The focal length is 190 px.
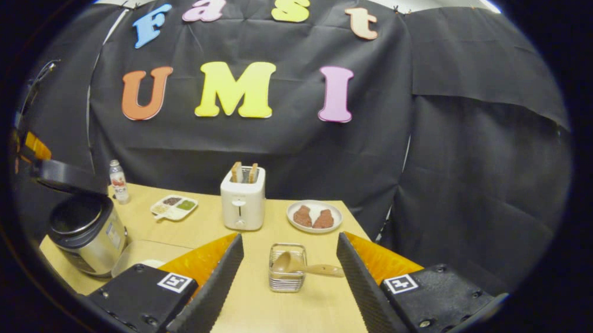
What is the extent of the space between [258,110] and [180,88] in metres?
0.416

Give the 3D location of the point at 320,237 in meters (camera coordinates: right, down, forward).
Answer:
(0.078, 0.253, 0.553)

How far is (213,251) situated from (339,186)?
89.5 cm

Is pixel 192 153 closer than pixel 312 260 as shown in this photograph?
No

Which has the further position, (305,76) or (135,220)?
(305,76)

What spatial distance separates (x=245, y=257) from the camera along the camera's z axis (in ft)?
1.404

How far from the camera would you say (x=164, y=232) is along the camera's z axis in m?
0.440

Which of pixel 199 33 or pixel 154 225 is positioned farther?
pixel 199 33

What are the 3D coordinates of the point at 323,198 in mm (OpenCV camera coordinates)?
(139, 187, 962)

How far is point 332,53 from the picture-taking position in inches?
31.22

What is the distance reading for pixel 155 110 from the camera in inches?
27.01

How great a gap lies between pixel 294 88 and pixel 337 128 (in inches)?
11.72

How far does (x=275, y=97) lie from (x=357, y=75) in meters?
0.437

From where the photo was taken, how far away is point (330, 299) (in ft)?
1.005

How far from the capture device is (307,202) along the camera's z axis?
0.748 meters

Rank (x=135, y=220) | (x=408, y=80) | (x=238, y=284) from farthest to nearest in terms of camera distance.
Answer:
(x=408, y=80)
(x=135, y=220)
(x=238, y=284)

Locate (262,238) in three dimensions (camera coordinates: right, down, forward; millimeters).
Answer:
(-99, 246, 521)

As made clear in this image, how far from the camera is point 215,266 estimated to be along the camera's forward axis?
0.091m

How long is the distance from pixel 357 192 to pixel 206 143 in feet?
2.704

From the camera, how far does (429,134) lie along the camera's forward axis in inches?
31.08

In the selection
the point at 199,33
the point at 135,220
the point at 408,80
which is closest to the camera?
the point at 135,220

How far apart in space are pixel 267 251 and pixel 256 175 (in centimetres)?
28.5

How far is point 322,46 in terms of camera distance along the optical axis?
77.3 centimetres
